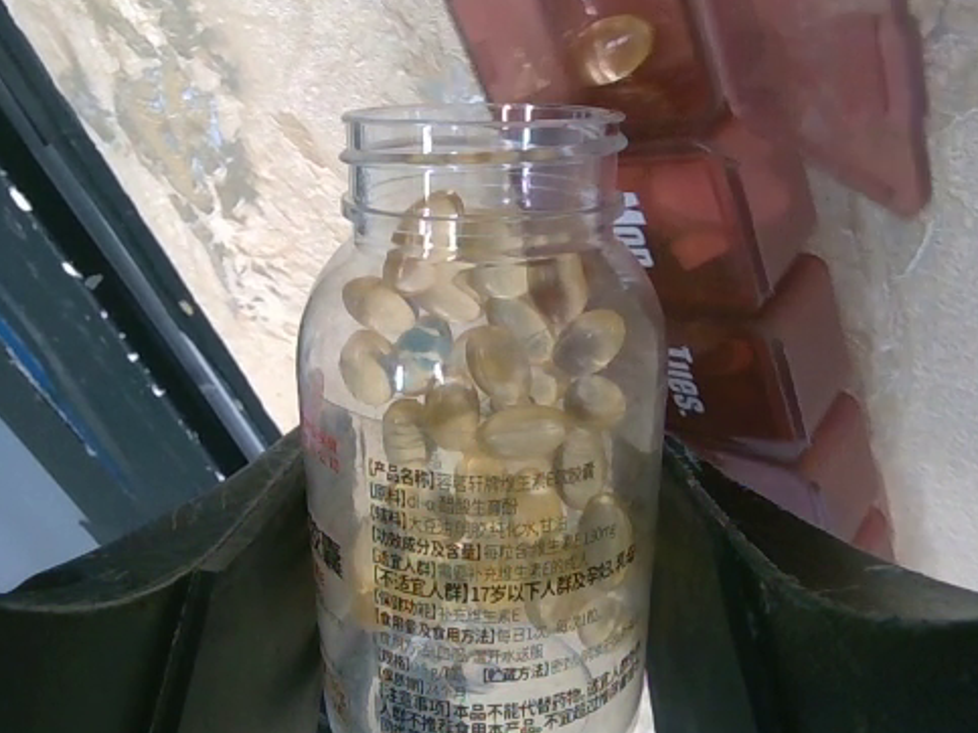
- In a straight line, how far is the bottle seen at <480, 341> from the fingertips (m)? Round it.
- 0.06 m
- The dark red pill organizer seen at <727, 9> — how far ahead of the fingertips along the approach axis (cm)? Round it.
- 2 cm
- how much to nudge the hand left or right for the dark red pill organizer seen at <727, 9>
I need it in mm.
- right by 33 mm
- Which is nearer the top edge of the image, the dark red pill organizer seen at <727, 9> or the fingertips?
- the dark red pill organizer seen at <727, 9>
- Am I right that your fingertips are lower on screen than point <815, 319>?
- yes
